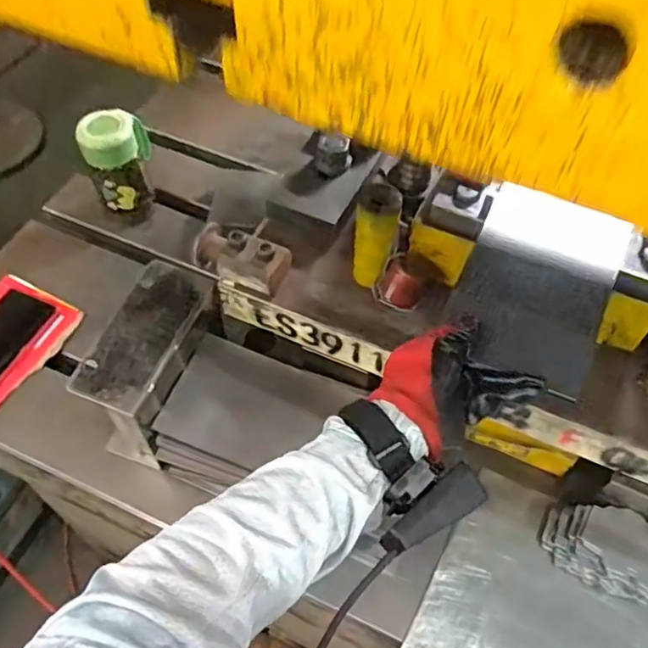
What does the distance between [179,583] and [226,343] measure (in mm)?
354

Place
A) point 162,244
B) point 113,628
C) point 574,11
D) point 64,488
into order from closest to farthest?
1. point 574,11
2. point 113,628
3. point 64,488
4. point 162,244

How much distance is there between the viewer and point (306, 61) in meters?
0.25

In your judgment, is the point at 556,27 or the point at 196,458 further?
the point at 196,458

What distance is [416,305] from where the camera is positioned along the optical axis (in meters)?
0.61

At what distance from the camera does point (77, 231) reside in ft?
3.02

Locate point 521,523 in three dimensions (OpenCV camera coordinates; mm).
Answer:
(205, 210, 603)

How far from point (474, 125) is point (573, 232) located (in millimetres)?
361

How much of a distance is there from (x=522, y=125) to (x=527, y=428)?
397mm

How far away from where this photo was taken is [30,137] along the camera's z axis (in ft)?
8.50

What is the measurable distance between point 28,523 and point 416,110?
5.280 ft

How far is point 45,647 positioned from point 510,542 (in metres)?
0.47

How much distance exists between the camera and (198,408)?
612mm

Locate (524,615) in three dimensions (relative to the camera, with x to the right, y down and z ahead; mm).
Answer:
(197, 287, 552)

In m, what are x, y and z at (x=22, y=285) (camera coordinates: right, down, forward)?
(-0.377, -0.039, 0.795)

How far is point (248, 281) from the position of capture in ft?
2.00

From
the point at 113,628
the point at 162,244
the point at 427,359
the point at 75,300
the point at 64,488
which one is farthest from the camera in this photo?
the point at 162,244

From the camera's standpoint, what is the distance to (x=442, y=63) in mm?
229

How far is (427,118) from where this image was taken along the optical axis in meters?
0.24

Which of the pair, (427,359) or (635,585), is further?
(635,585)

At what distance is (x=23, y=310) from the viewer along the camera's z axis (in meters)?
0.79

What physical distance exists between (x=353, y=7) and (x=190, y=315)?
0.42 metres

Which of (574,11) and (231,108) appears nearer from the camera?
(574,11)
